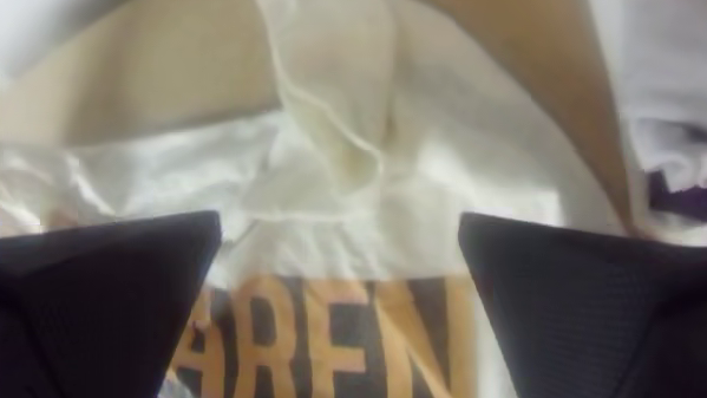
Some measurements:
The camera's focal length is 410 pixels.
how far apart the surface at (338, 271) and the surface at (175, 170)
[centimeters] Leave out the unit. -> 15.0
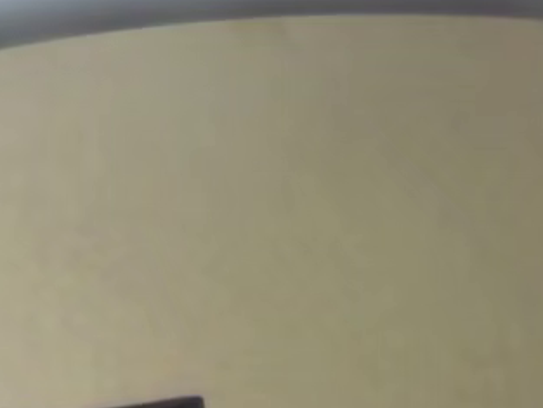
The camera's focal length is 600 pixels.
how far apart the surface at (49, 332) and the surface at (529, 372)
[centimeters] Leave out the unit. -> 25.4
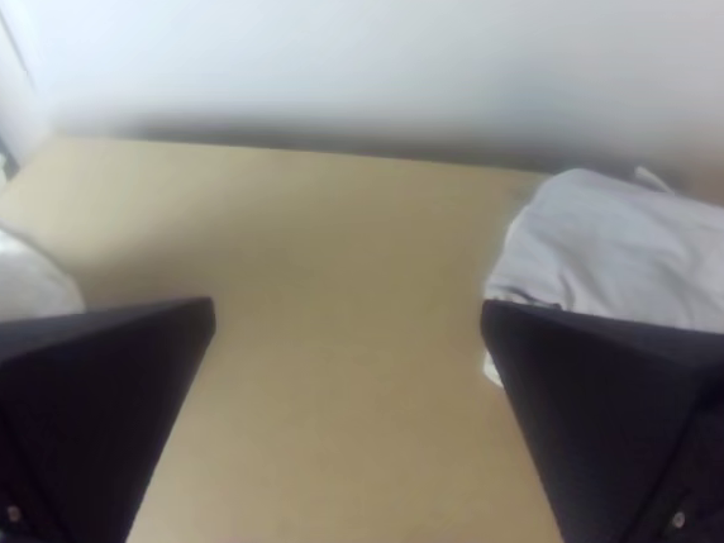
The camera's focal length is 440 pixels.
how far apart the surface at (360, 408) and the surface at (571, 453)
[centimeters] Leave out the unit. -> 30.0
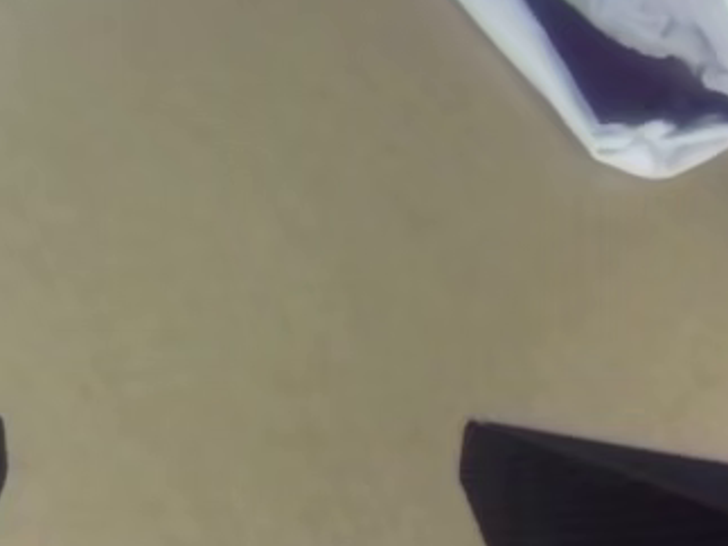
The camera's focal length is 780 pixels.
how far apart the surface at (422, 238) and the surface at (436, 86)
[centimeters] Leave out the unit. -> 11.0
